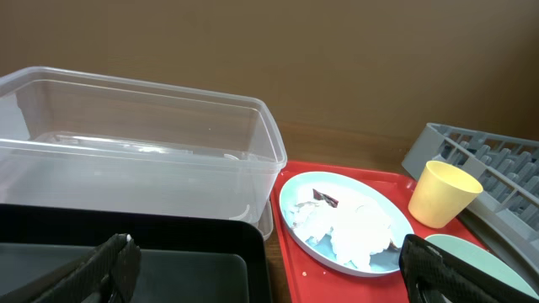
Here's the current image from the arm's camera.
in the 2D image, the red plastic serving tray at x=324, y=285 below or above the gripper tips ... Below.
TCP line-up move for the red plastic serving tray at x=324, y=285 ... 5.8 centimetres to the right, 18.1 centimetres down.
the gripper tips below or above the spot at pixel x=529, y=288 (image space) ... Above.
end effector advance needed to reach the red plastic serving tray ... 12.5 centimetres.
